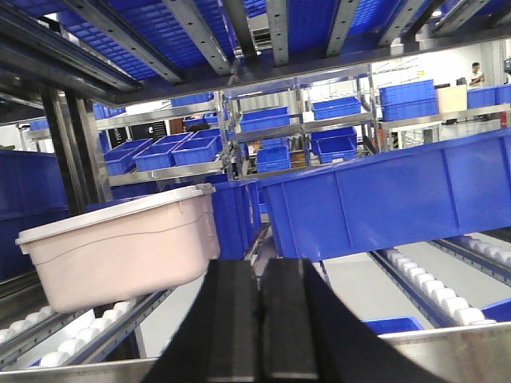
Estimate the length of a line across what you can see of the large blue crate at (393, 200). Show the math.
True size ~ 16.6 cm
Edges: (384, 152), (402, 244)
Size in pixels = sqrt((402 - 384)**2 + (244 - 152)**2) = 94 px
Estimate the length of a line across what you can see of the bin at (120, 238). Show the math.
True size ~ 14.6 cm
Edges: (112, 206), (136, 296)
Size in pixels = sqrt((136 - 112)**2 + (296 - 206)**2) = 93 px
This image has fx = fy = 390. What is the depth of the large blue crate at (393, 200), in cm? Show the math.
Depth = focal length * true size / size in pixels = 390 * 16.6 / 94 = 68.9 cm
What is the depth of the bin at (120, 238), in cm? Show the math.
Depth = focal length * true size / size in pixels = 390 * 14.6 / 93 = 61.2 cm
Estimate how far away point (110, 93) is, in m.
1.118
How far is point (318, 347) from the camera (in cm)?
7.9
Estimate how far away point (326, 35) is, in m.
1.019
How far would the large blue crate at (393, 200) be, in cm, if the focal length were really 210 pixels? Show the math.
Depth = focal length * true size / size in pixels = 210 * 16.6 / 94 = 37.1 cm
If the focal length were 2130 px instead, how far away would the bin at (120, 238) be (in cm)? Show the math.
Depth = focal length * true size / size in pixels = 2130 * 14.6 / 93 = 334.4 cm
